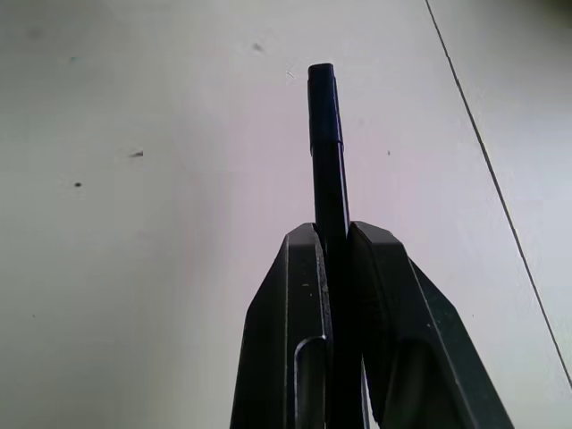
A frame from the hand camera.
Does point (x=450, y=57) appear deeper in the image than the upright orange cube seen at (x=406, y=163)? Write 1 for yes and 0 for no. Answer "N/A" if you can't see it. N/A
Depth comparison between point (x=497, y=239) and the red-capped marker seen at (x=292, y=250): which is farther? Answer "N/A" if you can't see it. N/A
